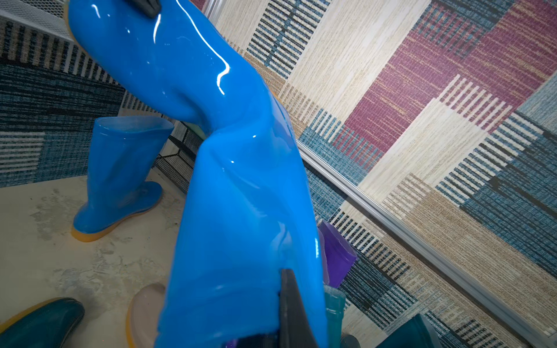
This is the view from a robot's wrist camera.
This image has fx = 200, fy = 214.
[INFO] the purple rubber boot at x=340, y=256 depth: 388 millimeters
